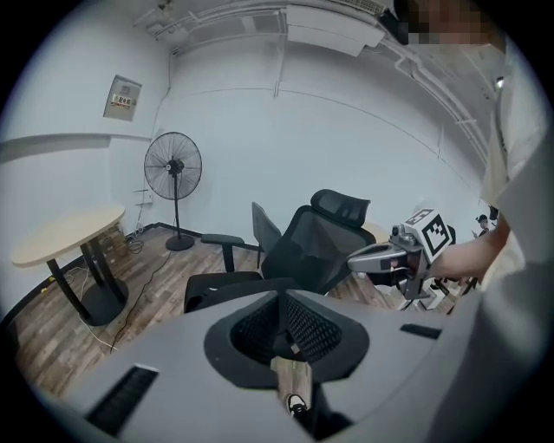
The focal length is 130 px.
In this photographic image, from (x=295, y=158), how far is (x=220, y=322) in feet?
5.315

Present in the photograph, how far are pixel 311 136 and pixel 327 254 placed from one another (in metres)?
1.384

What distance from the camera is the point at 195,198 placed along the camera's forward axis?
5.557 ft

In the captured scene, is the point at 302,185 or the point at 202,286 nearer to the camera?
the point at 202,286

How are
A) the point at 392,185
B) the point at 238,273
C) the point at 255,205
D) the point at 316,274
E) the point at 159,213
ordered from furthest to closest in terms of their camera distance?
the point at 159,213
the point at 392,185
the point at 255,205
the point at 238,273
the point at 316,274

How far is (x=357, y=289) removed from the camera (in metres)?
1.398

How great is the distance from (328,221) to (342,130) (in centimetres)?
133.4

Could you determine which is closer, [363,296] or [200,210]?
[363,296]

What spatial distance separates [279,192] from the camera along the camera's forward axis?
158.8 centimetres

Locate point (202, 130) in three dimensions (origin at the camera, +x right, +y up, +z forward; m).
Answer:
(-0.982, 1.203, 1.392)

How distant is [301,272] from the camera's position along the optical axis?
2.108ft

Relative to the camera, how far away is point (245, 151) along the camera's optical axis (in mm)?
1461

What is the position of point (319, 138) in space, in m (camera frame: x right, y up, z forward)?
(0.494, 0.978, 1.345)

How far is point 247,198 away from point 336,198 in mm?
1197

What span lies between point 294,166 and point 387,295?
208.2cm

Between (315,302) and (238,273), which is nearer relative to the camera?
(315,302)

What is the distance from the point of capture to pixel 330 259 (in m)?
0.576

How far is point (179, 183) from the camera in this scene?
1.365 metres

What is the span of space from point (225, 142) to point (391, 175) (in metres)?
2.193

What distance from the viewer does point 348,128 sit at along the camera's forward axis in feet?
4.149

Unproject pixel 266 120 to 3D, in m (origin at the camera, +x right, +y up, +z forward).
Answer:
(-0.125, 1.191, 1.328)

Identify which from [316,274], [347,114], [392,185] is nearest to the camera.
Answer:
[316,274]

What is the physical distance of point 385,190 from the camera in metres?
1.432
